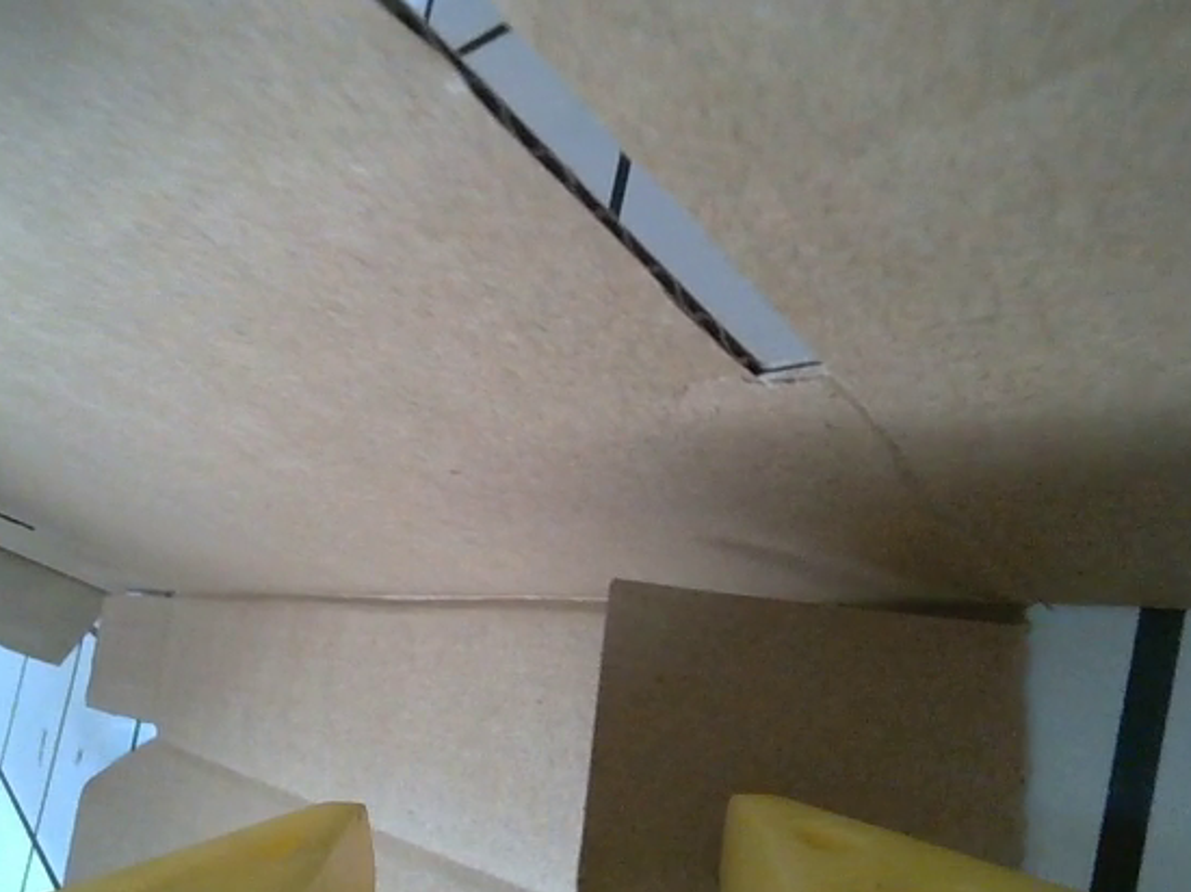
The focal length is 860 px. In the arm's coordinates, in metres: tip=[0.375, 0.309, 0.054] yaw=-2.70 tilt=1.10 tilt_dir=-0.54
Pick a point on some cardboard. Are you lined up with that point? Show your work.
Cardboard: at (873, 715)
Spot straight below the gripper: (607, 844)
Gap right in the image: about 0.023 m
Gap up in the image: about 0.013 m
Image right, in the arm's axes = (cos(yaw), sin(yaw)) = (cos(-2.70), sin(-2.70)) = (-0.904, -0.427)
Image up, in the arm's axes = (-sin(yaw), cos(yaw)) = (0.427, -0.904)
Move = gap right * image right + gap up * image up = 0.023 * (-0.904, -0.427) + 0.013 * (0.427, -0.904) = (-0.015, -0.022) m
Goal = tip + move = (0.375, 0.309) + (-0.015, -0.022) = (0.360, 0.287) m
Distance to move = sqrt((-0.015)^2 + (-0.022)^2) = 0.027 m
Lined up (within 0.02 m)? 0.027 >= 0.02, so no
